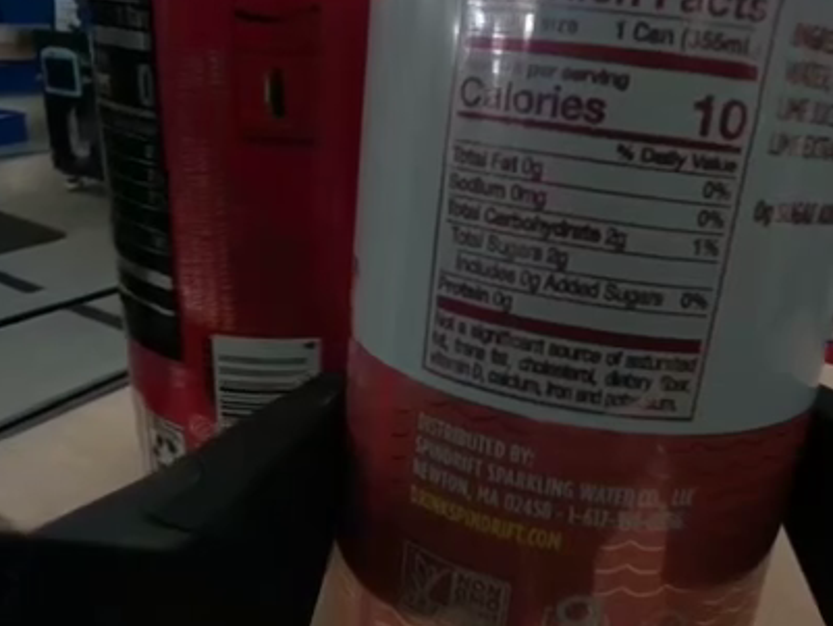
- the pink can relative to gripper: 0 cm right; 3 cm up; 3 cm back
